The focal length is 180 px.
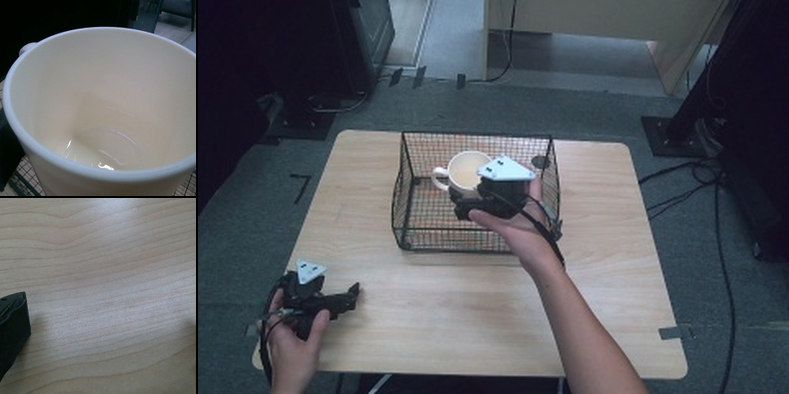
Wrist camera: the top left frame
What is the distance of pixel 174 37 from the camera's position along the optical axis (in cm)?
219.5

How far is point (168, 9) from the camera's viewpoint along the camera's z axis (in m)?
2.304

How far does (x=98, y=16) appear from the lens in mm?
1184

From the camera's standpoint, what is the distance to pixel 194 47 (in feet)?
6.494

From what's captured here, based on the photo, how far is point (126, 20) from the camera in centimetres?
119.3

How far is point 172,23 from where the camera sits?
100.87 inches

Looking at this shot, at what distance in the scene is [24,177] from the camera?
266 mm
